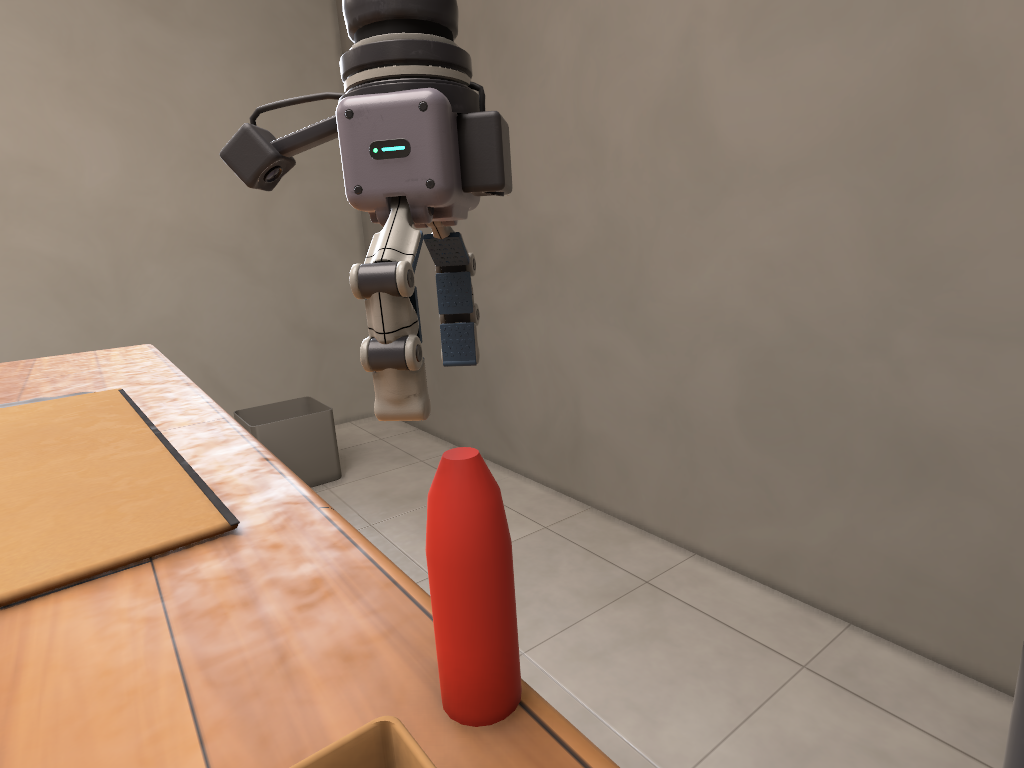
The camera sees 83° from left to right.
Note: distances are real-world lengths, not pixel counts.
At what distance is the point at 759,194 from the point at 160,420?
135.9 centimetres

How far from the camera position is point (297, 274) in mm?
3116

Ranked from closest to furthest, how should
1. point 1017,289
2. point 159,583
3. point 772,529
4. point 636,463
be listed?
point 159,583, point 1017,289, point 772,529, point 636,463

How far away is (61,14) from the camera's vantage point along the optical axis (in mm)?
2396

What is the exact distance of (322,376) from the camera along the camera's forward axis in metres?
3.282

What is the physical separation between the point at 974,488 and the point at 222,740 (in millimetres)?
1384

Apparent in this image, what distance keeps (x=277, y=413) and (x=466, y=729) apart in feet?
8.533

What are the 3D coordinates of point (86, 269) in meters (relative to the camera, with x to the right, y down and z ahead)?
(-1.891, -0.509, 2.572)

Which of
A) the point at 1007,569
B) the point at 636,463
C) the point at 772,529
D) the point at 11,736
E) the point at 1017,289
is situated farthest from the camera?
the point at 636,463

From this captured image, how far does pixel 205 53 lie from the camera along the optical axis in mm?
2716

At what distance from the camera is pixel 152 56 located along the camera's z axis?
2.598 m

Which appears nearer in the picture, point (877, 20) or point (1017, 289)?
point (1017, 289)

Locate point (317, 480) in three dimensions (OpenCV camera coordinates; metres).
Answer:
(-0.835, 0.414, 2.485)

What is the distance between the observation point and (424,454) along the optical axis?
279.4 cm

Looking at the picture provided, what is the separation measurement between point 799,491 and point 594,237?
96.4 centimetres

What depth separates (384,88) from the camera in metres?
0.256

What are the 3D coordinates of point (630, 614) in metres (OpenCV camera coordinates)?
(0.310, 0.603, 1.513)

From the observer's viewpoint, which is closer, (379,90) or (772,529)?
(379,90)

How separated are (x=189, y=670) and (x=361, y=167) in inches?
12.29

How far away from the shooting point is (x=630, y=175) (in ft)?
5.593

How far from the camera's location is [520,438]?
242.2cm

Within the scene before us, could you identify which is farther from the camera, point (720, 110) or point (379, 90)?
point (720, 110)

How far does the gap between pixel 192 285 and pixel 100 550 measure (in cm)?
271.4
